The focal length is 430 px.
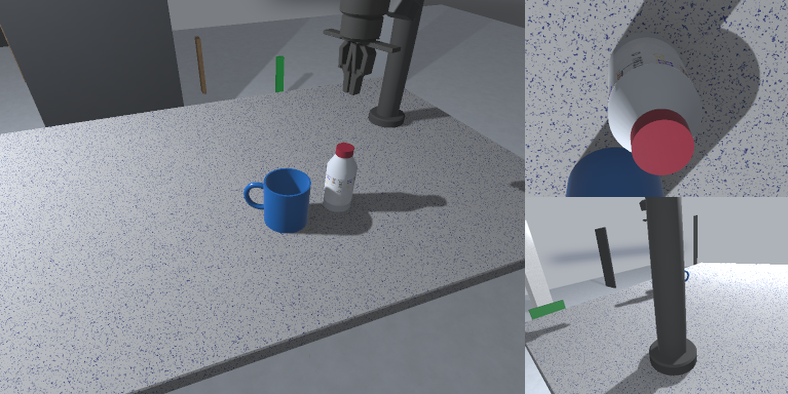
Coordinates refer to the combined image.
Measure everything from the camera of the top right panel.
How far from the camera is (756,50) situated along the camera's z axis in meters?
0.324

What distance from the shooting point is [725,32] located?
31.6cm

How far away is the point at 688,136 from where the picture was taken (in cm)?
20.5

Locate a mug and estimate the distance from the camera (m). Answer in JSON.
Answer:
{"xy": [606, 191], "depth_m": 0.284}

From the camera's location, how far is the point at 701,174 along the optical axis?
0.359 m

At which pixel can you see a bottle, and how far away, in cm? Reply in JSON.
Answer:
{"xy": [653, 103], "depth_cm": 21.7}
